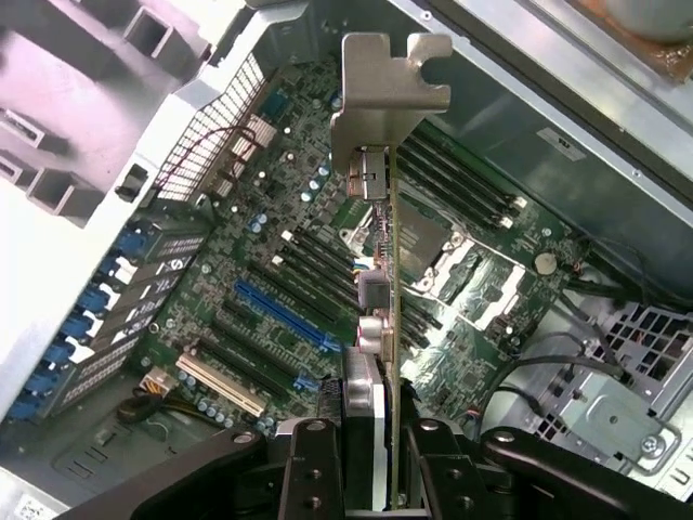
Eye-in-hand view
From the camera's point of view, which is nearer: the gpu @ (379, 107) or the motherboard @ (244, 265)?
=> The nearer one is the gpu.
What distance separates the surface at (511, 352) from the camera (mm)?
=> The surface at (511, 352) sits about 369 mm away.
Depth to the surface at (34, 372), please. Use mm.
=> The surface at (34, 372) sits about 249 mm away.
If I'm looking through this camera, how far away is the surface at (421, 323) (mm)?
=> Somewhere near 374 mm.
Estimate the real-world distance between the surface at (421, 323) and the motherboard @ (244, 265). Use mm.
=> About 163 mm apart.
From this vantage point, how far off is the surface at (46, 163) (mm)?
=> Roughly 371 mm from the viewpoint.
